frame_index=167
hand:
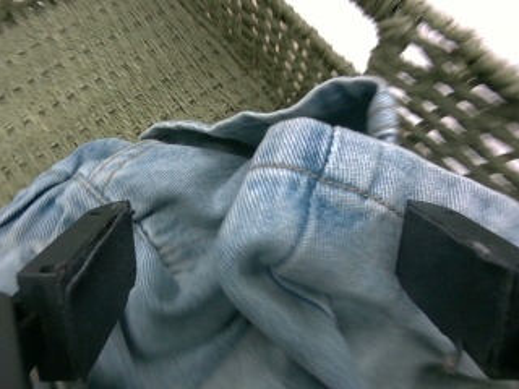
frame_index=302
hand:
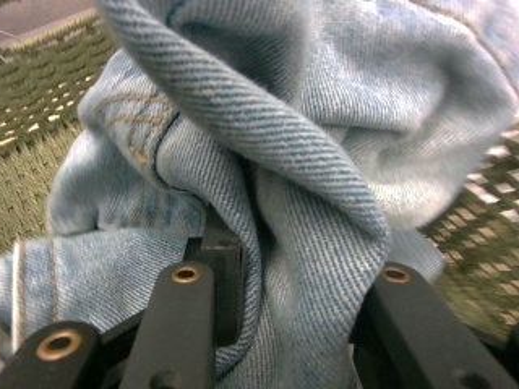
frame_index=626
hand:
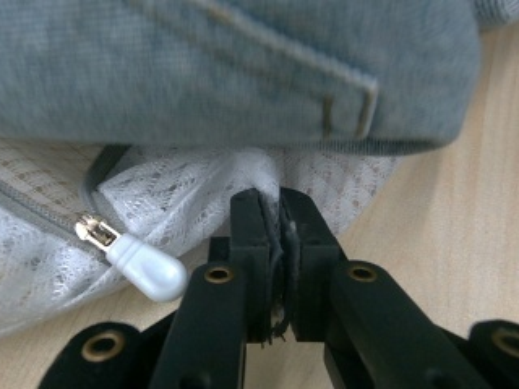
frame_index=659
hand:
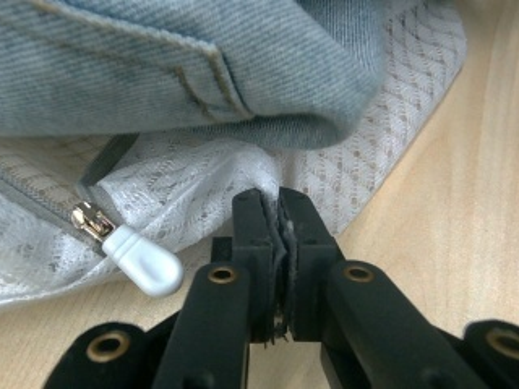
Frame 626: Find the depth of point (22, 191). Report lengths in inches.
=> Around 3.5 inches
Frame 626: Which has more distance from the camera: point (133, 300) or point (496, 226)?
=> Point (496, 226)
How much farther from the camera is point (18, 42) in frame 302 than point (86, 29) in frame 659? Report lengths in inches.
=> 7.6 inches
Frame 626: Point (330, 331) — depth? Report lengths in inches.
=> Around 2.9 inches
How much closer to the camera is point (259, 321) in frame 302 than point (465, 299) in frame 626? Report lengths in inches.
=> 1.1 inches
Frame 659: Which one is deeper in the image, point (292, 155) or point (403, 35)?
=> Point (403, 35)
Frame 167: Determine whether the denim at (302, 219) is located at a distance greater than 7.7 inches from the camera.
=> No
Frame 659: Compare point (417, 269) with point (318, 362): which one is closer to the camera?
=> Point (318, 362)
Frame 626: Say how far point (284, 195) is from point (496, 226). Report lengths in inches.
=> Around 3.0 inches
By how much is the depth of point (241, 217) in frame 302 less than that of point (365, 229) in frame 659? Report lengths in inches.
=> 1.3 inches
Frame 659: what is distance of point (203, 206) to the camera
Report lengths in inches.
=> Around 3.8 inches
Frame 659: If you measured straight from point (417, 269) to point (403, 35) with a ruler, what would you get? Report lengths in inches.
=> Around 3.4 inches
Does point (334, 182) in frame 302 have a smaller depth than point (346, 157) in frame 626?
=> Yes
